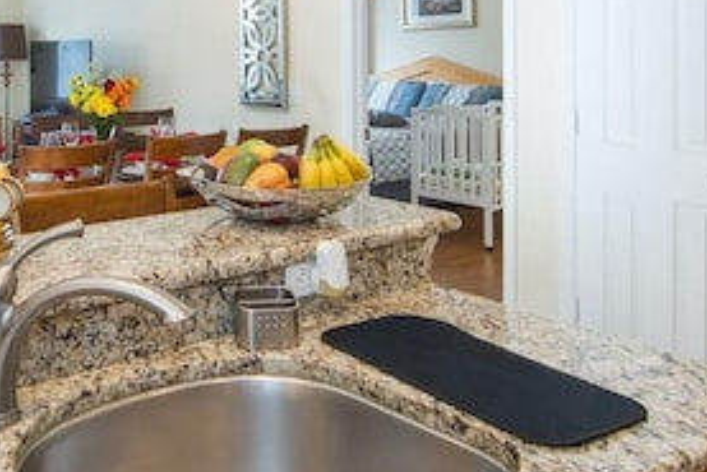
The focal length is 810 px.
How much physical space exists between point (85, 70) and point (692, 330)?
4610mm

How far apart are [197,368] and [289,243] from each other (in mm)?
313

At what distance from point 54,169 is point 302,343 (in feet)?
7.33

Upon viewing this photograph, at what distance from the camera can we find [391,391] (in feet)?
3.83

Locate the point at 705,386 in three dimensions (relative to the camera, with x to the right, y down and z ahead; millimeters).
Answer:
(465, 201, 1247)

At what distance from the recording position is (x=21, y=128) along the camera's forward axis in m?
4.91

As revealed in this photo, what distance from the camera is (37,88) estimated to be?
21.8ft

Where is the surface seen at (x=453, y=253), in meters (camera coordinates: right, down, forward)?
(0.57, 0.10, 5.24)

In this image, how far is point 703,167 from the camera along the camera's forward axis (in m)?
3.03

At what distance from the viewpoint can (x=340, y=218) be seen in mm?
1651

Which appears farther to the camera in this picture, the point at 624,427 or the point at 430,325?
the point at 430,325

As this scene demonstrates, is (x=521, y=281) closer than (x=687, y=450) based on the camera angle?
No

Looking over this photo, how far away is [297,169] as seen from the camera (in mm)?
1559

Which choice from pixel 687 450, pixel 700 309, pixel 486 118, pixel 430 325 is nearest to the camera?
pixel 687 450

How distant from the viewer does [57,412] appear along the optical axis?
1037 mm

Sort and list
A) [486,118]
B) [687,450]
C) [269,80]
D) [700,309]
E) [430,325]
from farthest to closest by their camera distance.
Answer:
[486,118] > [269,80] > [700,309] > [430,325] > [687,450]

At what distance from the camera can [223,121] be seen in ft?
16.5

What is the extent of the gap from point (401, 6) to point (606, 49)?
15.6ft

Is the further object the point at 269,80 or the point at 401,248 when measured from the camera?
the point at 269,80

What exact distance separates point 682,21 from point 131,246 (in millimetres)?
2311

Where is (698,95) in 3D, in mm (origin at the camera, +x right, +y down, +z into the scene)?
(1129, -484, 3012)

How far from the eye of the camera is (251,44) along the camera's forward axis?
469cm

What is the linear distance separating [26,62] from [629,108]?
18.9 feet
